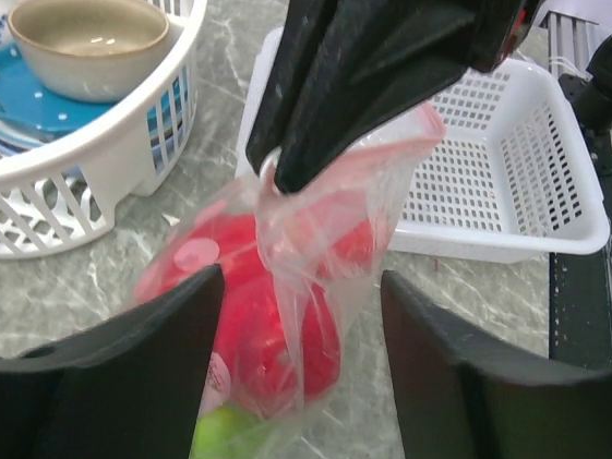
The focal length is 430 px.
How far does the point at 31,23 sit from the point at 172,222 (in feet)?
0.78

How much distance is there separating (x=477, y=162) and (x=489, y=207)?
0.234 feet

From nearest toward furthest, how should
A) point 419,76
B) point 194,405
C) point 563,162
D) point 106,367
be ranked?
point 106,367 < point 194,405 < point 419,76 < point 563,162

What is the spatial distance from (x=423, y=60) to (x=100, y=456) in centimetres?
14.0

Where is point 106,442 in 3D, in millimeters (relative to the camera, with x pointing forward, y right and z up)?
(73, -34, -36)

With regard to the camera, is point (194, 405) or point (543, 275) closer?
point (194, 405)

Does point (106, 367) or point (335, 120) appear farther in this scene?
point (335, 120)

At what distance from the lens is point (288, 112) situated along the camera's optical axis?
12.6 centimetres

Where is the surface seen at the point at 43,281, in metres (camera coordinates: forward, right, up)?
(0.413, -0.252, -0.050)

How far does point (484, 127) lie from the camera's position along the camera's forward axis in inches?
21.90

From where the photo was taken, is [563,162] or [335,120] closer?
[335,120]

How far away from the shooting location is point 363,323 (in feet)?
1.39

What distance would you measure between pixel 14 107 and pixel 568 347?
0.60m

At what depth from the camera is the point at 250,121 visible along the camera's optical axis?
0.40 metres

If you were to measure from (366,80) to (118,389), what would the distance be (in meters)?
0.10

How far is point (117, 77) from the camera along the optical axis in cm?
40.9

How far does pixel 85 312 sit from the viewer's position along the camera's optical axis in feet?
1.32

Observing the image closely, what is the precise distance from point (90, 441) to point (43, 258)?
1.386ft

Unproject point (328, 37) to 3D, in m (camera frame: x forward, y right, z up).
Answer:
(0.112, 0.006, 0.051)

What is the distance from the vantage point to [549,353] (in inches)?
16.72

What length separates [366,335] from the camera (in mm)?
417

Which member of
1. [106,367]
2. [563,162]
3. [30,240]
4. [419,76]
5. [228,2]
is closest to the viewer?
[106,367]

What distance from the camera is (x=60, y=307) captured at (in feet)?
1.32
